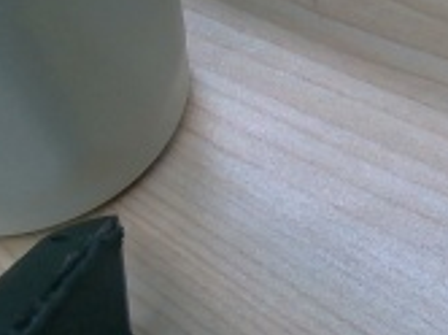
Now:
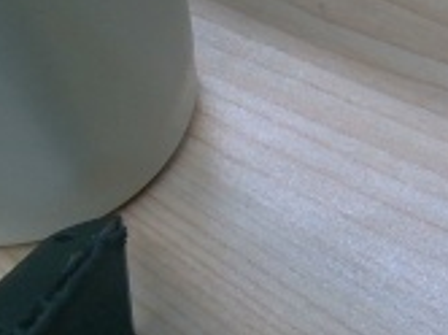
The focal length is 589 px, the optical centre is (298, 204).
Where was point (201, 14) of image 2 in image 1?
[193, 8]
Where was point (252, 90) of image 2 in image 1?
[245, 83]
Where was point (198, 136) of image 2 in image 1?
[191, 128]
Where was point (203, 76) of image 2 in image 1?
[196, 69]
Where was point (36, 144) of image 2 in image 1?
[27, 134]
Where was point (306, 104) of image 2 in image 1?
[298, 96]
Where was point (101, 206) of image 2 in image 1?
[93, 198]
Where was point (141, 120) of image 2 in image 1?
[133, 111]
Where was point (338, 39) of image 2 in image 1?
[331, 32]
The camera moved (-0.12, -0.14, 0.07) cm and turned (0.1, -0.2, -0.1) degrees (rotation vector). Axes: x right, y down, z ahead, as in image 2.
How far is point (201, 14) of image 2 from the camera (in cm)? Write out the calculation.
Same point in image 1: (193, 8)
Lens distortion: small
With the camera's turn undone = (193, 8) rotated by (-0.1, 0.2, 0.1) degrees = (196, 9)
Disparity in x = 196 - 201 = -5 px, too small to triangulate
Depth by eye ≈ 14.0 cm
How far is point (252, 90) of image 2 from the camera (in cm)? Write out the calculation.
Same point in image 1: (245, 83)
Lens distortion: small
With the camera's turn undone = (245, 83) rotated by (-0.1, 0.2, 0.1) degrees = (247, 84)
Disparity in y = 84 - 90 = -6 px, too small to triangulate
Depth by eye ≈ 12.8 cm
